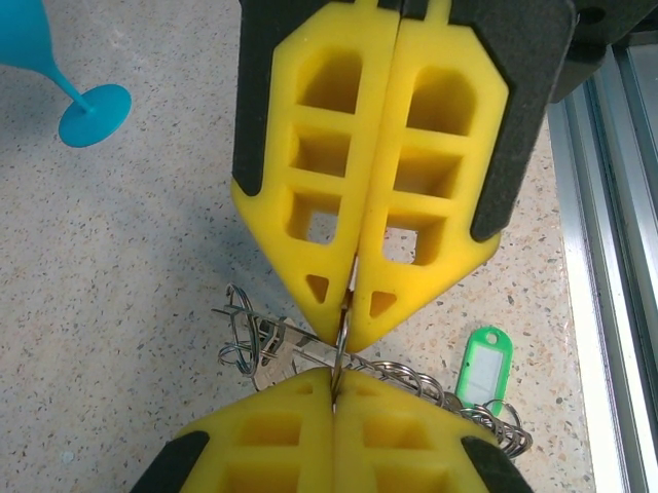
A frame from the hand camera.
The green tag at 487,356 is how far from the camera? Use centimeters. No need to be exact. 21
